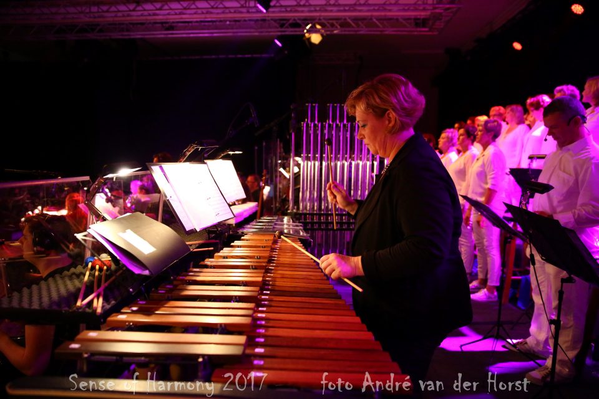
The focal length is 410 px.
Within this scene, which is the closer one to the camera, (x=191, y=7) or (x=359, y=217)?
(x=359, y=217)

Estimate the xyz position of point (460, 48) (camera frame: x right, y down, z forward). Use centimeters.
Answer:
(401, -376, 1016)

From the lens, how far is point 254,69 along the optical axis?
418 inches

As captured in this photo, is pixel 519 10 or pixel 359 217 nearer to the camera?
pixel 359 217

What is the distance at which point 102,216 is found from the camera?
1997 mm

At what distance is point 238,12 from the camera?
7.44 meters

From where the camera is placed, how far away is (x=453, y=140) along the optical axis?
706 centimetres

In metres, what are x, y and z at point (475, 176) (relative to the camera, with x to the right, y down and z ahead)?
(2.33, -0.31, 5.42)

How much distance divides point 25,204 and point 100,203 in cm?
55

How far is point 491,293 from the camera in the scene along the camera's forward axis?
5305 mm

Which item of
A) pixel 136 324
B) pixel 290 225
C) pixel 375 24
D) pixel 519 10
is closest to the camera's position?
pixel 136 324

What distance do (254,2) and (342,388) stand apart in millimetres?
8146

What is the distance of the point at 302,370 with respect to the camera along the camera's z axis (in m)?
1.27

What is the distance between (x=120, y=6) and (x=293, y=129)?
16.7 ft

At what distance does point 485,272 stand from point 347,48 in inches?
279

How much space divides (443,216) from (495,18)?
8.17 meters

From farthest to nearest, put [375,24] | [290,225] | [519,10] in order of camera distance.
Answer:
[375,24]
[519,10]
[290,225]

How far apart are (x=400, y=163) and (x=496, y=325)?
3.10 m

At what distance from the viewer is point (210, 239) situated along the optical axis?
2.95 meters

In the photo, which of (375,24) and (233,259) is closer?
(233,259)

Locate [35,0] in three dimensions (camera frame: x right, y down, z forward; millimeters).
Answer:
(-4917, -3706, 7629)

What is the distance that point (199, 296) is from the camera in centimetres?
178

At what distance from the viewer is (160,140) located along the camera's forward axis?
443 inches
